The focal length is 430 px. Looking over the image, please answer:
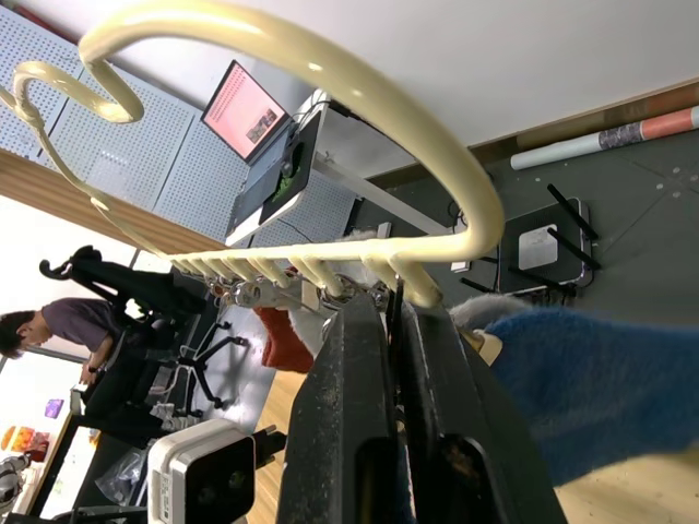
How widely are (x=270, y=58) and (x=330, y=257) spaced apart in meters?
0.048

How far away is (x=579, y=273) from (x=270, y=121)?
3.411 ft

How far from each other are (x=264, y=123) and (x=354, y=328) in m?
1.465

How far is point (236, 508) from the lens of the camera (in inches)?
7.76

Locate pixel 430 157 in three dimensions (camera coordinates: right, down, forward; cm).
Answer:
(1.2, -1.5, 6.3)

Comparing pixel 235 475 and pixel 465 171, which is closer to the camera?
pixel 465 171

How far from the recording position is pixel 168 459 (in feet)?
0.587

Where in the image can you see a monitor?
(253, 115)

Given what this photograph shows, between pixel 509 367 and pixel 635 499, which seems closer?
pixel 509 367

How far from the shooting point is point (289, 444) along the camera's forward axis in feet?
0.207

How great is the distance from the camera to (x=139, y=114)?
0.386 feet

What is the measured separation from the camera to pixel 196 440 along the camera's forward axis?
0.631ft

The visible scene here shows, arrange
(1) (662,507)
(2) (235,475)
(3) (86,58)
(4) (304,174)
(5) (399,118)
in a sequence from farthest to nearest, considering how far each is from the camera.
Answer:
(4) (304,174)
(1) (662,507)
(2) (235,475)
(3) (86,58)
(5) (399,118)

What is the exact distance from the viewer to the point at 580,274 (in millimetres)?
1072

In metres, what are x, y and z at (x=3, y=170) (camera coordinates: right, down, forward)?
(-0.374, -0.097, 0.454)

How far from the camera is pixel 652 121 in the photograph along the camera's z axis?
3.575 ft

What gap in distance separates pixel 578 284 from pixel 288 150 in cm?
88.5

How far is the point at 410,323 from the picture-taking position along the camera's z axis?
3.23 inches
